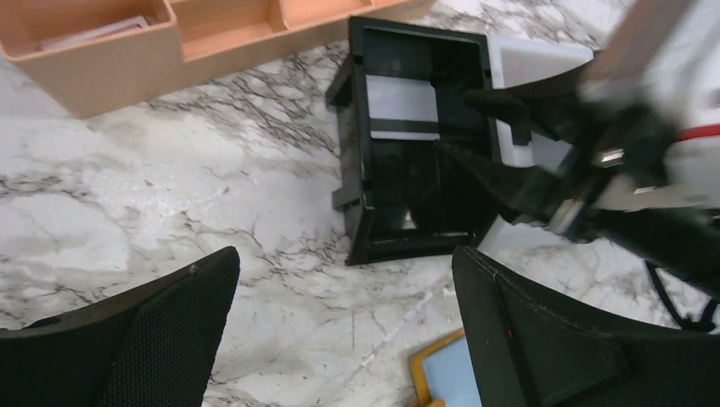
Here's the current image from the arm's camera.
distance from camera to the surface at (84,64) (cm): 21
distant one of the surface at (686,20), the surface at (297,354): surface at (297,354)
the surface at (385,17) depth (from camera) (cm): 33
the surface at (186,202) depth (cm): 28
